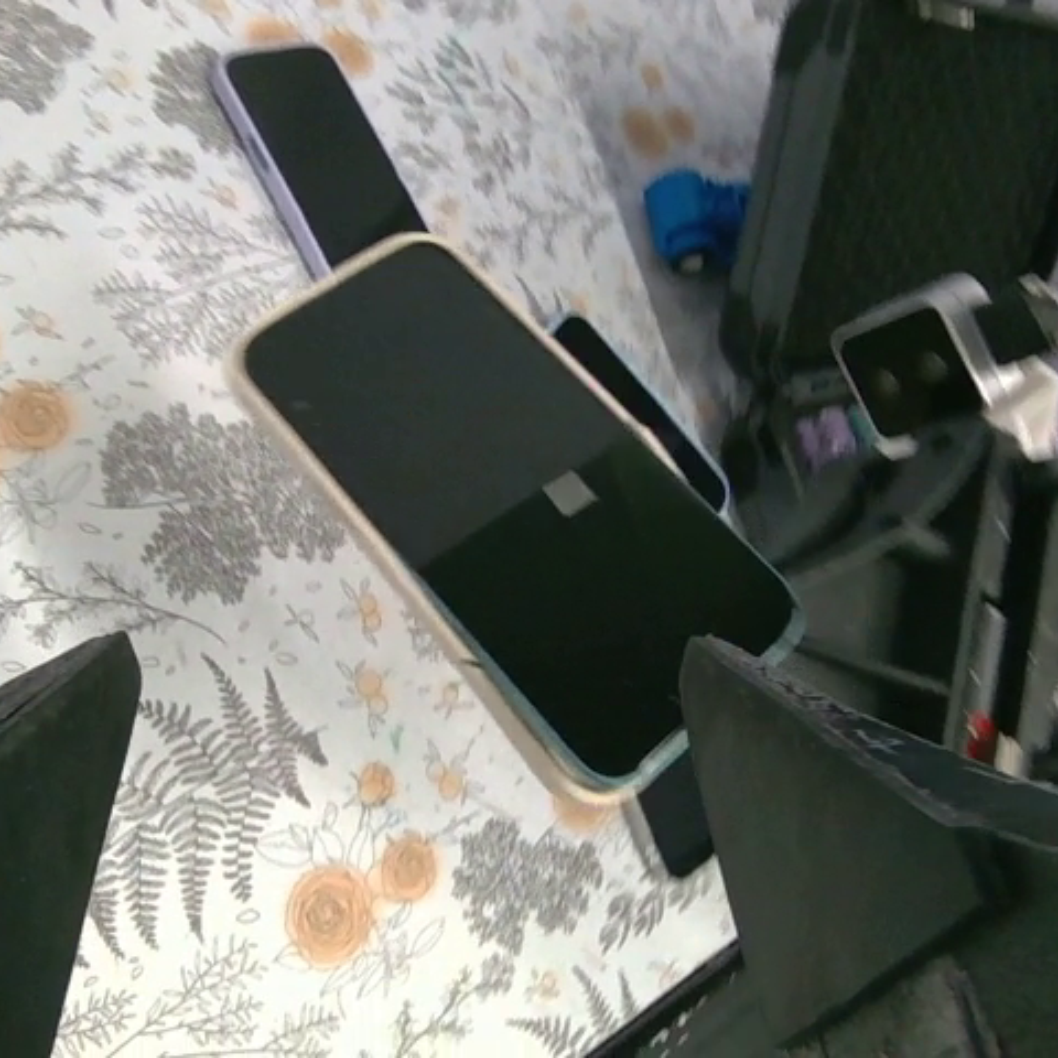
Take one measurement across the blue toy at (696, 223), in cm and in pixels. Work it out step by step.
True size: about 6.0 cm
Endpoints: (696, 173), (696, 272)
Size in pixels = 272 - 173 = 99 px
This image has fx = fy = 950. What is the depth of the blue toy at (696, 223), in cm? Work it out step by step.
Distance = focal length * true size / size in pixels = 950 * 6.0 / 99 = 57.6 cm
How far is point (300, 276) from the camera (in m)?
0.47
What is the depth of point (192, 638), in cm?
39.5
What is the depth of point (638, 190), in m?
0.62
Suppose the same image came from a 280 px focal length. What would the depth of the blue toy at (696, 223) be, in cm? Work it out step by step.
Distance = focal length * true size / size in pixels = 280 * 6.0 / 99 = 17.0 cm
